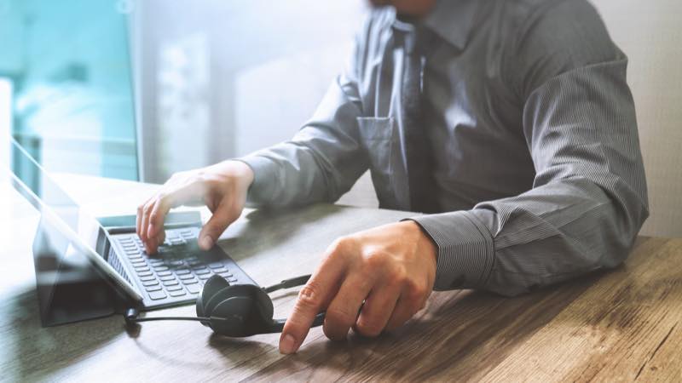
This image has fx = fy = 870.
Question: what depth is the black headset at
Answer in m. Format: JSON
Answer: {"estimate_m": 0.791}

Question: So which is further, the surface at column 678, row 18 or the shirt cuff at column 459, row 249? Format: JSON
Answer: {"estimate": "surface at column 678, row 18"}

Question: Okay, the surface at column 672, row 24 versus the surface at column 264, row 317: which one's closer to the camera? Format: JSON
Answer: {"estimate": "surface at column 264, row 317"}

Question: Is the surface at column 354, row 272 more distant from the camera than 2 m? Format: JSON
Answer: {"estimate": false}

